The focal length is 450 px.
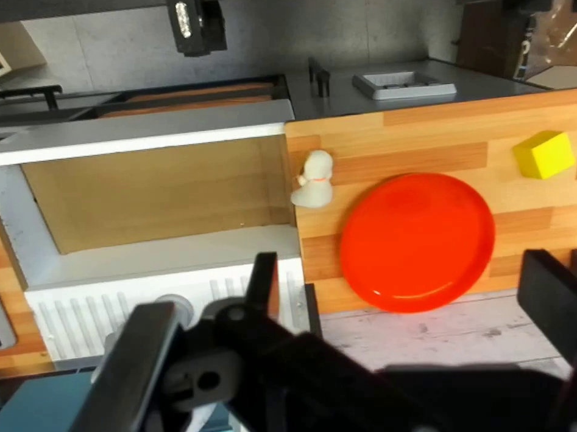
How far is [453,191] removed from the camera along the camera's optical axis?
0.48 metres

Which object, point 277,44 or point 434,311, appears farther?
point 277,44

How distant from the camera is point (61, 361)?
583mm

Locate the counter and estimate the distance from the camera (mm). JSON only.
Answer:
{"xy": [423, 129], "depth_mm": 471}

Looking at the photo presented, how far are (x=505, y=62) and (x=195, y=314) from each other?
1.961 ft

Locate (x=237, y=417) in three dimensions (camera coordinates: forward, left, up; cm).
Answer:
(11.1, 1.2, -5.0)

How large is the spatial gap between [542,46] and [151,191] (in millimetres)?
860

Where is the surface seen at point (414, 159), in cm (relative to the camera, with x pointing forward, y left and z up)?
(48.5, -13.9, 6.2)

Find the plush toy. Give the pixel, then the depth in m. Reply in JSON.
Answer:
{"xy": [315, 181], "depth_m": 0.447}

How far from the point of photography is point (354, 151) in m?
0.48

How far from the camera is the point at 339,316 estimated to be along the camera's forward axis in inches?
22.20

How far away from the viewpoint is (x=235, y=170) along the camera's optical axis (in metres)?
0.59

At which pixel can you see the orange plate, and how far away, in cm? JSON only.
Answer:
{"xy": [416, 241], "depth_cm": 51.4}

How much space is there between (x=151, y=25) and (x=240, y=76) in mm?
204

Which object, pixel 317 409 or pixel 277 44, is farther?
pixel 277 44

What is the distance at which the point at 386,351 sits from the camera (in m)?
0.53

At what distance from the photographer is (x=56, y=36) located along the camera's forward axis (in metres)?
0.97

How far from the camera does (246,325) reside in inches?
4.32

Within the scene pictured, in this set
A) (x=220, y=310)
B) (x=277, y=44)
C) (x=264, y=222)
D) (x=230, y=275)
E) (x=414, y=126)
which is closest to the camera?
(x=220, y=310)

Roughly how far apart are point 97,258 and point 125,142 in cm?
18.7

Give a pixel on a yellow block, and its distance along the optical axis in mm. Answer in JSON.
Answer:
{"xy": [545, 154], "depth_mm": 443}
